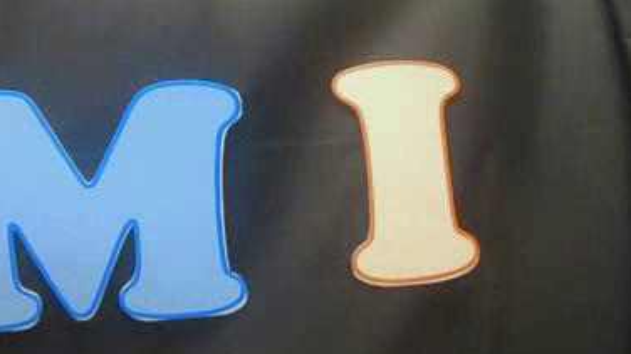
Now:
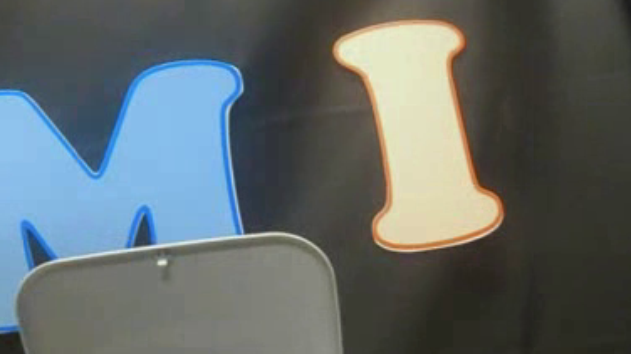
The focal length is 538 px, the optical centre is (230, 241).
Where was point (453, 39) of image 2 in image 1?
[449, 82]
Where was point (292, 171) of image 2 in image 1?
[280, 199]
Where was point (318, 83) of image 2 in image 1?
[313, 113]
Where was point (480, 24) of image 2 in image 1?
[477, 69]
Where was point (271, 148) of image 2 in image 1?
[262, 174]
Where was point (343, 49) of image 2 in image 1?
[341, 83]
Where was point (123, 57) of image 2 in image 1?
[126, 70]
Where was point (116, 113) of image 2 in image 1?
[115, 125]
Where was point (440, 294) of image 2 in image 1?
[411, 328]
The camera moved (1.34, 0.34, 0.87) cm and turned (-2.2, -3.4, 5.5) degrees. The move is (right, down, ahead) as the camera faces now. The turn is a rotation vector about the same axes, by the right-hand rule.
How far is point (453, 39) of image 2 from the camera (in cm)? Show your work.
Same point in image 1: (449, 82)
Lens distortion: too large to triangulate
Depth: about 59.2 cm
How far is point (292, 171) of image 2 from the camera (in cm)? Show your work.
Same point in image 1: (280, 199)
Lens distortion: too large to triangulate
Depth: about 58.5 cm
